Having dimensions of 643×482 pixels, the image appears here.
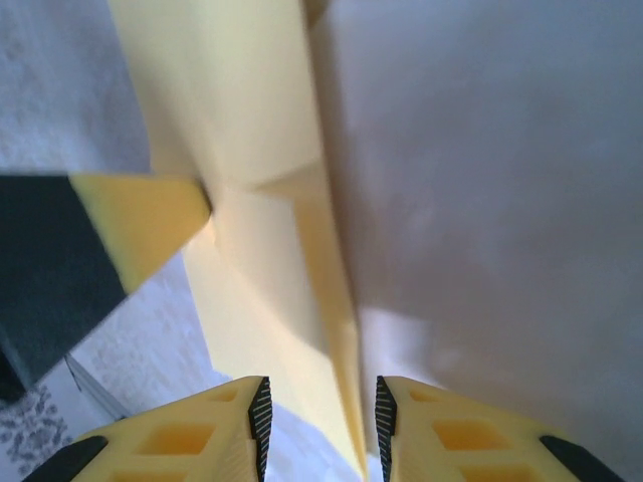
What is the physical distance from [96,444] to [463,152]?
7.9cm

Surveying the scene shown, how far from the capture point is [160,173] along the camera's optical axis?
0.500ft

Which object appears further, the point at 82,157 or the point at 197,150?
the point at 82,157

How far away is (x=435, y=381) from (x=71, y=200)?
0.328 feet

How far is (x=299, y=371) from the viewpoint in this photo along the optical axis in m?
0.136

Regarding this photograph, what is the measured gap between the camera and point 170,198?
0.392 feet

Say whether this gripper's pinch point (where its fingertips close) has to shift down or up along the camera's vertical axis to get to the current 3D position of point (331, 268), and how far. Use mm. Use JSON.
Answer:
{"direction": "up", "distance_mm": 29}

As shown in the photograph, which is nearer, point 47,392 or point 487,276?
point 487,276

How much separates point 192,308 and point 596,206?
6.37 inches

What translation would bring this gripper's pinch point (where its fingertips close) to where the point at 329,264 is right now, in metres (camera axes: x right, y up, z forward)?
(0.001, 0.030, 0.012)

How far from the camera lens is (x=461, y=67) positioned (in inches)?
2.59

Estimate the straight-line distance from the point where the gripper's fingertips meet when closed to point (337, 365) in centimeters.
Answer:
2.4

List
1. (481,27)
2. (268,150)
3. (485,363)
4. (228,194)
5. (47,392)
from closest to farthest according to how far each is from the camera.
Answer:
(481,27) < (485,363) < (268,150) < (228,194) < (47,392)

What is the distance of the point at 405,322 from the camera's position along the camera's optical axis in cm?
9.6

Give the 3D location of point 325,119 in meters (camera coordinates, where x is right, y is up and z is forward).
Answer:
(0.001, 0.028, 0.089)

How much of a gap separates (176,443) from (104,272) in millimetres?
49

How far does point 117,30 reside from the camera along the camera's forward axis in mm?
134

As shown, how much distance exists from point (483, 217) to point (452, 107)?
0.021 metres

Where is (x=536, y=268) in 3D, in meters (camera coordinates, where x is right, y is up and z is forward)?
(0.038, -0.004, 0.070)

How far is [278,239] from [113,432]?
63 millimetres

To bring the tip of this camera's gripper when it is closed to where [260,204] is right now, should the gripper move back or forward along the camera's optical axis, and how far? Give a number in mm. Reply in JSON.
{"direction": "forward", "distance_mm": 22}

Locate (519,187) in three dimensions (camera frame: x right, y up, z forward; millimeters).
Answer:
(34, 10, 67)

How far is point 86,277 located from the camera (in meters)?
0.097

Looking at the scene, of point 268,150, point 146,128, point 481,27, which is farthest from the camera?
point 146,128

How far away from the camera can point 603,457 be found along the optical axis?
7.5cm

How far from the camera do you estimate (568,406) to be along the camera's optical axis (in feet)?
0.249
